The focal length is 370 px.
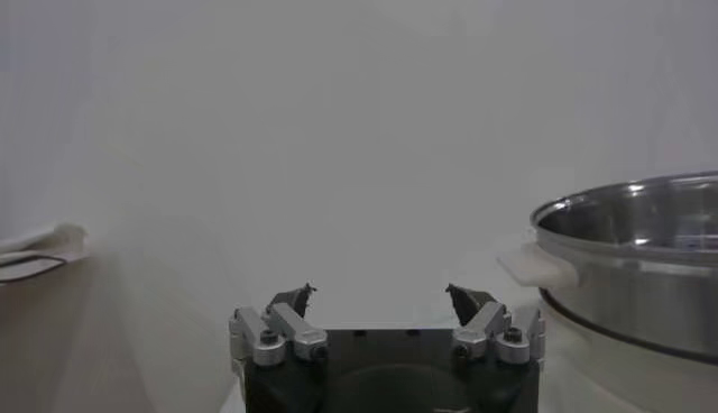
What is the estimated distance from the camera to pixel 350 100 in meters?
0.601

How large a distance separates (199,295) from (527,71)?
0.681 m

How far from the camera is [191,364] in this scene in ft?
2.244

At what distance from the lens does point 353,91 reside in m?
0.598

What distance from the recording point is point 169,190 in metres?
0.615

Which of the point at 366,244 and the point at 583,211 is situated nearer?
the point at 583,211

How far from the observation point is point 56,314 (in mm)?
652

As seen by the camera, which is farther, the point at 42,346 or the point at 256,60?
the point at 42,346

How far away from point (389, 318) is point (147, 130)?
1.721 feet

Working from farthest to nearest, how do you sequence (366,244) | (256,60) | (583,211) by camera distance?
1. (366,244)
2. (256,60)
3. (583,211)

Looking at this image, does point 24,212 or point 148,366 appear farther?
point 148,366

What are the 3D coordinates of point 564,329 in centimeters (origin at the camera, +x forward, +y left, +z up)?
(32.2, -18.0, -10.7)

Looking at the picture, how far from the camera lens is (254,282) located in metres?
0.656

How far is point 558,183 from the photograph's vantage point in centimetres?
64.1

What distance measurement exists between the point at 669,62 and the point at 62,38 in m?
0.967

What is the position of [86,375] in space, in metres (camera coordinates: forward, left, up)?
(0.681, 0.511, -0.311)

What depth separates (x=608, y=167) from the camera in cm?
63.7

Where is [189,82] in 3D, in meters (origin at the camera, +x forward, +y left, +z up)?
(0.583, 0.273, 0.199)

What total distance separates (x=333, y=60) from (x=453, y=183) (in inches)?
11.20

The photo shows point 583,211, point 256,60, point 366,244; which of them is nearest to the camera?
point 583,211

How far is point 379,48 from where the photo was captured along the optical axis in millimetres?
587

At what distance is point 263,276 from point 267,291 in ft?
0.094

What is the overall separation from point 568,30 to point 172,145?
0.669m
